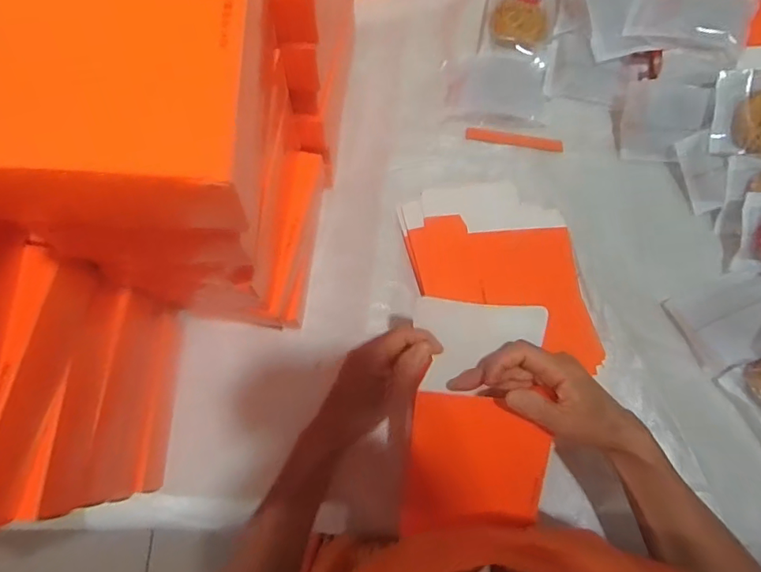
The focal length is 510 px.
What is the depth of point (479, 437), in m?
0.394
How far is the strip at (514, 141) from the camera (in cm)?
62.2
